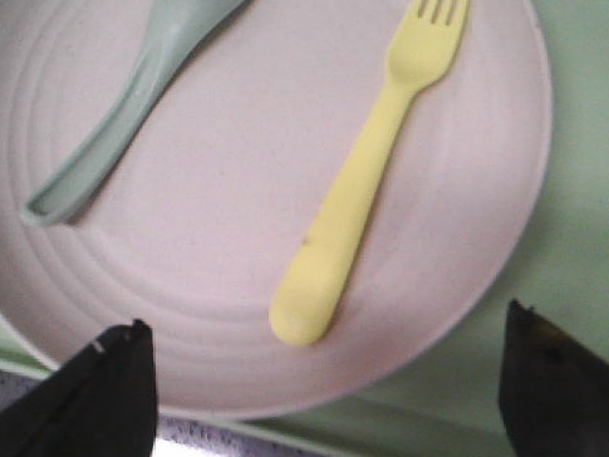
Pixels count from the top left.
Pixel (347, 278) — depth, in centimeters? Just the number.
23.2
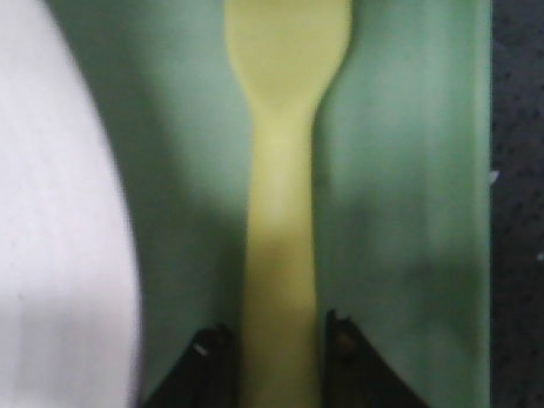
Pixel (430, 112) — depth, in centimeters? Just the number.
12.6
